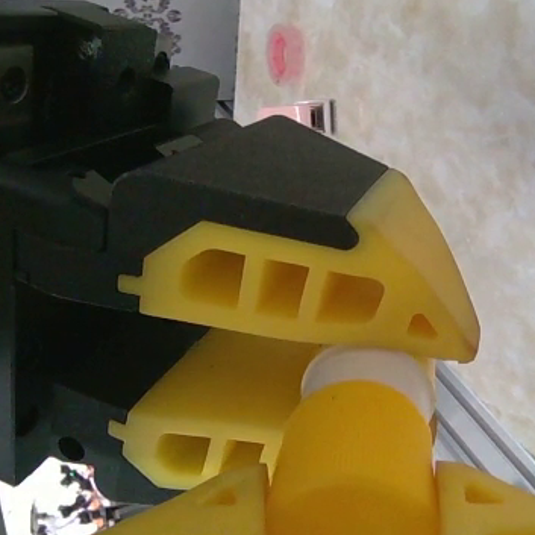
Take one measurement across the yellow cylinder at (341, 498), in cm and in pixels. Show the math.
Actual size ≈ 2.2 cm
Opposite edges: (269, 498), (435, 498)
Apparent size = 435 - 269 = 166 px
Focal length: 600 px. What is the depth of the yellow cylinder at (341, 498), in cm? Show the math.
Distance from the camera = focal length × actual size / apparent size = 600 × 2.2 / 166 = 8.0 cm
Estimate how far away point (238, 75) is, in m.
0.611
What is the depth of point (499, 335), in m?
0.346
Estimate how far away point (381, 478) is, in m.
0.077
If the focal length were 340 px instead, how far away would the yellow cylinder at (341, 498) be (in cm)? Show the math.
Distance from the camera = focal length × actual size / apparent size = 340 × 2.2 / 166 = 4.5 cm
